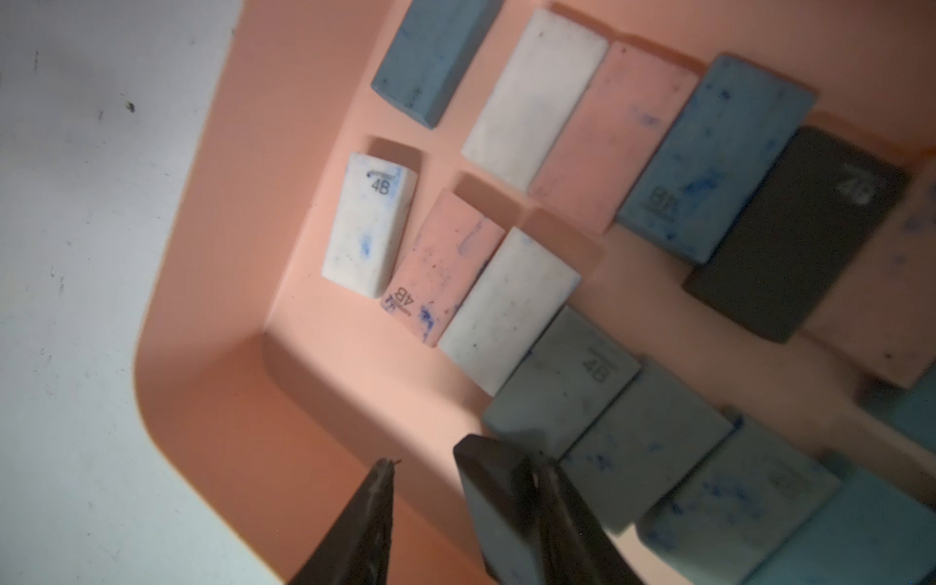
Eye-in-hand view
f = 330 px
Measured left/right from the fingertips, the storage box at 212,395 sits 10 cm to the left.
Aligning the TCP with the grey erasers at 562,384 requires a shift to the right.
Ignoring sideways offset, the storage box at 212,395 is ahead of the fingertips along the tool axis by 3 cm.
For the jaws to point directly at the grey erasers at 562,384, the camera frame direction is up.
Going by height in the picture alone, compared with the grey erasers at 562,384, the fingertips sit lower.
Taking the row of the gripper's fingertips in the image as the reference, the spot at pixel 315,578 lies below it.
